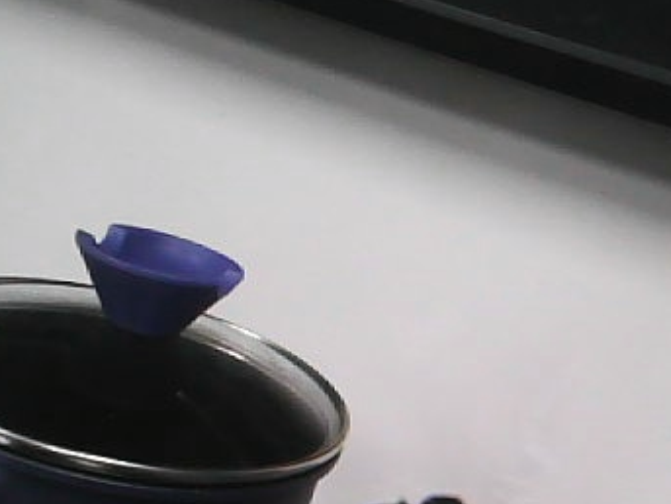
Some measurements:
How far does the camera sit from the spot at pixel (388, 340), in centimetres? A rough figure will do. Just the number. 59
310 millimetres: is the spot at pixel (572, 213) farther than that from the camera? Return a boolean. True
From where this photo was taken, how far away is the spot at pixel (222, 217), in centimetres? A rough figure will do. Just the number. 63
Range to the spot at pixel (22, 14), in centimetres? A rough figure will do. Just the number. 69
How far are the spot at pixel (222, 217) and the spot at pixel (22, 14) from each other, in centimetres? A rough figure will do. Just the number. 20
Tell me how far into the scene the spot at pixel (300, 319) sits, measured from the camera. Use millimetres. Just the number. 613
